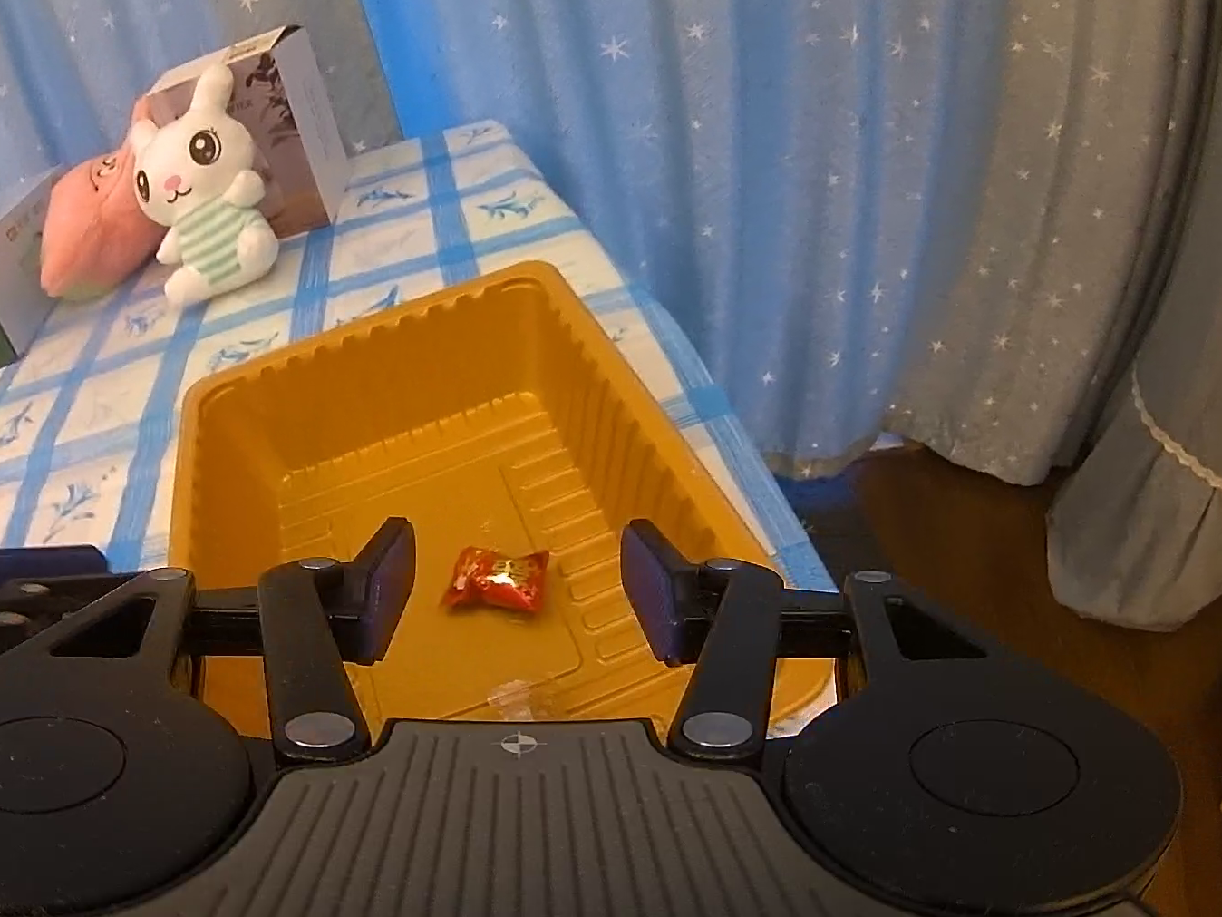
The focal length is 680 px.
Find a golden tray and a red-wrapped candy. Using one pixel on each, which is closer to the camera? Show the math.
Golden tray: at (229, 460), depth ≈ 33.2 cm
Red-wrapped candy: at (495, 579), depth ≈ 27.3 cm
Comparison: 27.3 < 33.2
Answer: red-wrapped candy
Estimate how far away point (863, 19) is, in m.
0.65
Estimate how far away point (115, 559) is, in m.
0.34
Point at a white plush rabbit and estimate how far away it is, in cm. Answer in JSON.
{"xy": [201, 197], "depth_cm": 50.2}
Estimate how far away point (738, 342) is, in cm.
94.2
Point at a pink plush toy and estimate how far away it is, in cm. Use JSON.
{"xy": [85, 224], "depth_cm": 56.2}
